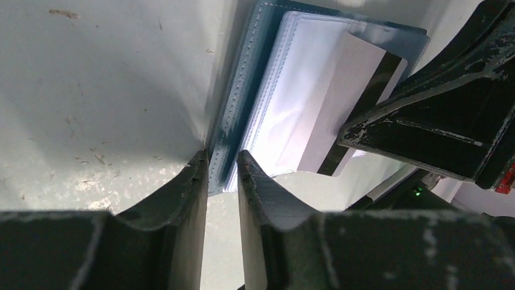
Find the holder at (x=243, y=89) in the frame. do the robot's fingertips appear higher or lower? lower
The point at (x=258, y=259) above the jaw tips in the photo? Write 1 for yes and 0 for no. 0
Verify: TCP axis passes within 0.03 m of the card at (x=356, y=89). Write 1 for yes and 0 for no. 0
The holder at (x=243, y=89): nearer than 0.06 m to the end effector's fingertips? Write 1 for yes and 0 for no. 1
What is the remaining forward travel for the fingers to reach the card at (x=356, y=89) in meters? 0.047
